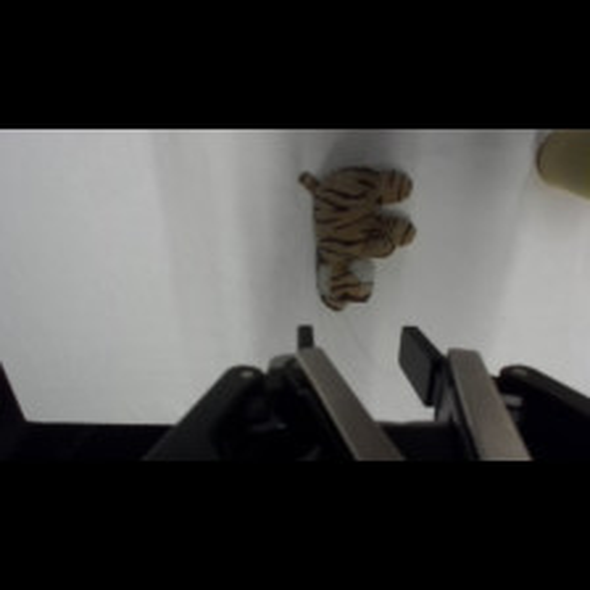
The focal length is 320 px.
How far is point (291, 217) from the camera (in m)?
0.331
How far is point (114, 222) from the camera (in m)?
0.346
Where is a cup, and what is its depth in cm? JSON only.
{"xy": [567, 161], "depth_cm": 25.7}
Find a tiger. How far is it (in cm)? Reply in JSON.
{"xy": [356, 235], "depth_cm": 27.5}
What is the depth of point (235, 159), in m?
0.313
